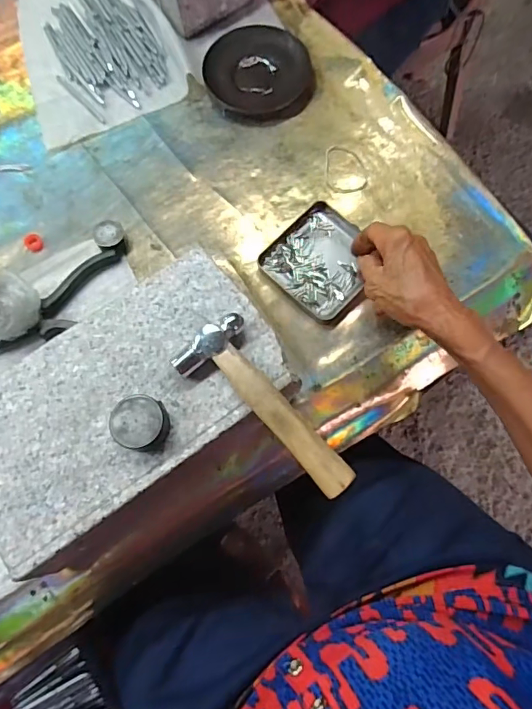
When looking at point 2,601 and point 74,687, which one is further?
point 74,687

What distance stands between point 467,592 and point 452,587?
1.3 centimetres

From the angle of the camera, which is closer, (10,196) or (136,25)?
(10,196)

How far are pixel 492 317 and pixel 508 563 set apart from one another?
0.725 feet

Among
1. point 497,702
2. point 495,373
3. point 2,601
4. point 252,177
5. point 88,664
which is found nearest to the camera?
point 497,702

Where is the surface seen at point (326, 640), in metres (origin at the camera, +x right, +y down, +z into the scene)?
(0.044, 0.211, 0.351)

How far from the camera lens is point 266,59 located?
21.44 inches

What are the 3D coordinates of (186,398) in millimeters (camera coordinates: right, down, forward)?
(-59, 33, 355)

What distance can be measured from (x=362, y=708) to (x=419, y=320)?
24.7cm

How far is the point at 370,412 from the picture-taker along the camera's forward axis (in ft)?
1.483

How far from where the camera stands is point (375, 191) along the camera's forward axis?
494mm

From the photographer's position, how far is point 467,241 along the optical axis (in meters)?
0.470

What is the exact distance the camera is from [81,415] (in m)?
0.355

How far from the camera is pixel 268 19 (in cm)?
57.7

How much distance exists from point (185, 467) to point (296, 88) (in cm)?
42.9

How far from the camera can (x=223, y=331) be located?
1.154 feet

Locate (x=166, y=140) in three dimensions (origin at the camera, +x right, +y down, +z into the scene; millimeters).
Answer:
(-110, -236, 527)

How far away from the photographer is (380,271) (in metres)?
0.383

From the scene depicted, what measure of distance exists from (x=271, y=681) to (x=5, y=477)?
245 millimetres

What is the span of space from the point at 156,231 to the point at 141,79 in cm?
20.5

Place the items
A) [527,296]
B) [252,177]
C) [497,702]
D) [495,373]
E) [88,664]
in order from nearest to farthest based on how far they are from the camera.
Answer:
[497,702] → [495,373] → [527,296] → [252,177] → [88,664]

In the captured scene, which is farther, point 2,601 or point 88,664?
point 88,664

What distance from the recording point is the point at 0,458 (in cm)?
34.7
